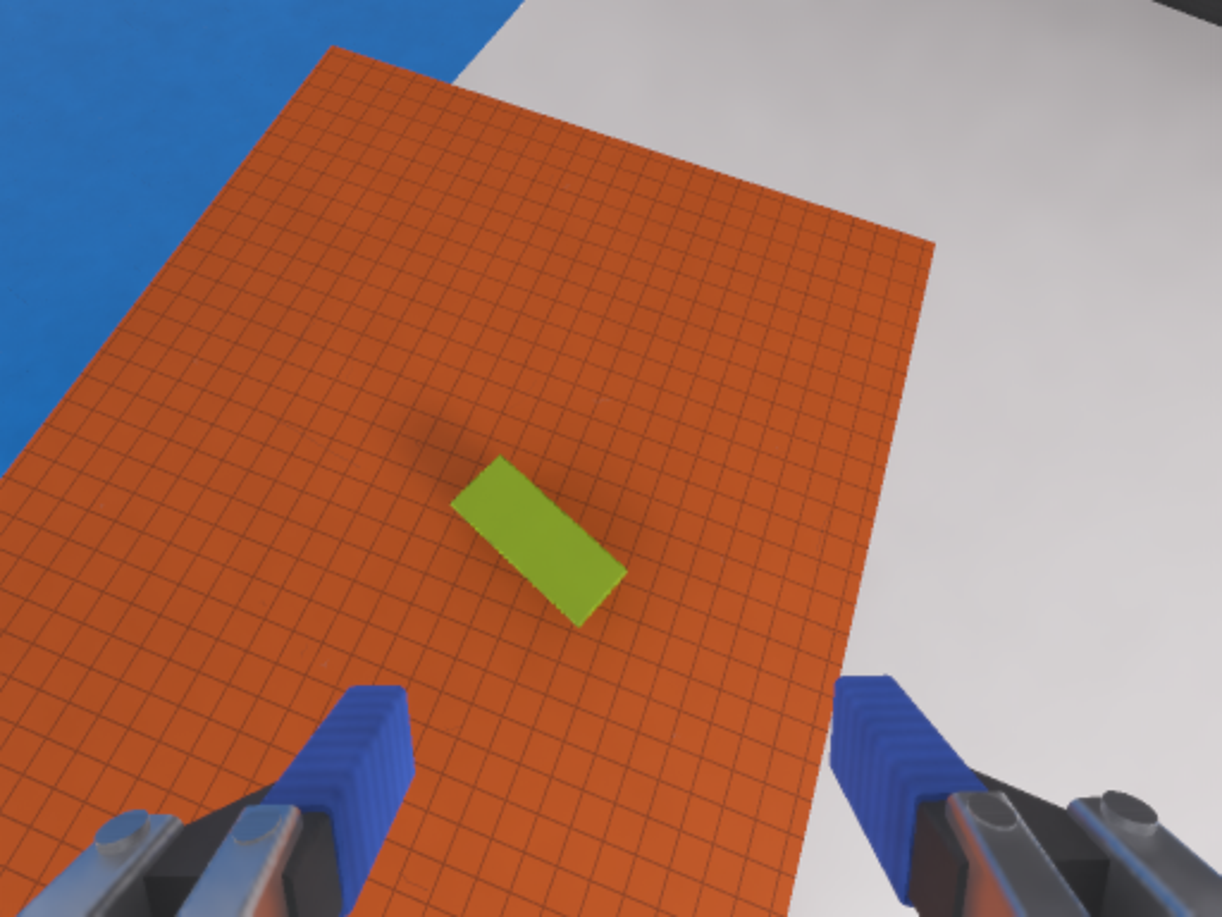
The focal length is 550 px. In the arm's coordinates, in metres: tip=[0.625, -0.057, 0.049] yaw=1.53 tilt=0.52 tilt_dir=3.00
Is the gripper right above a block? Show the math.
Block: at (540, 540)
Going straight down, the gripper lands at: (598, 673)
Error right in the picture ~ -0.023 m
Error up in the picture ~ 0.049 m
Picture right, in the arm's axes = (cos(yaw), sin(yaw)) = (cos(1.53), sin(1.53)) = (0.041, 0.999)
Picture up, in the arm's axes = (-sin(yaw), cos(yaw)) = (-0.999, 0.041)
Move = error right * picture right + error up * picture up = -0.023 * (0.041, 0.999) + 0.049 * (-0.999, 0.041) = (-0.050, -0.021) m
Target = tip + move = (0.625, -0.057) + (-0.050, -0.021) = (0.575, -0.078) m
Distance to move = sqrt((-0.050)**2 + (-0.021)**2) = 0.054 m
Lined up (within 0.02 m)? 0.054 >= 0.02, so no
